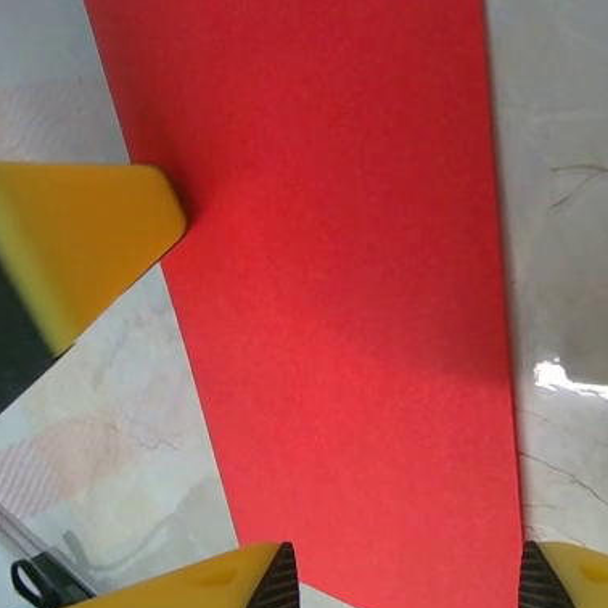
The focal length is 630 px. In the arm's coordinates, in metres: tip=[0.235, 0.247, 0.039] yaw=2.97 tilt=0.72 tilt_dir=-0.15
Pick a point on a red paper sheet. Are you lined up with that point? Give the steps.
Red paper sheet: at (303, 87)
Spot straight below the gripper: (516, 473)
Gap right in the picture ≈ -0.047 m
Gap up in the picture ≈ 0.062 m
Picture right, in the arm's axes = (cos(yaw), sin(yaw)) = (cos(2.97), sin(2.97)) = (-0.985, 0.171)
Picture up, in the arm's axes = (-sin(yaw), cos(yaw)) = (-0.171, -0.985)
Move = gap right × picture right + gap up × picture up = -0.047 × (-0.985, 0.171) + 0.062 × (-0.171, -0.985) = (0.036, -0.069) m
Target = tip + move = (0.235, 0.247) + (0.036, -0.069) = (0.271, 0.178) m
Distance to move = √(0.036² + (-0.069)²) = 0.078 m
Lined up (within 0.02 m)? 0.078 ≥ 0.02, so no
